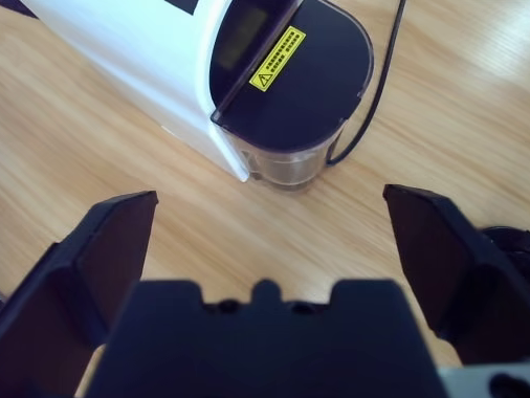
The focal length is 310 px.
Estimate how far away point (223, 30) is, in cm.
16.0
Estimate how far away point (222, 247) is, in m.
0.353
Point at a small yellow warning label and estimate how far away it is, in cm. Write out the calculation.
Pixel: (292, 38)
Endpoints: (257, 87), (298, 30)
Size in pixels = √((298 − 257)² + (87 − 30)²) = 70 px
Physical size ≈ 4.5 cm
Distance from the camera = focal length × physical size / size in pixels = 310 × 4.5 / 70 = 19.9 cm
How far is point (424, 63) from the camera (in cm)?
36.5
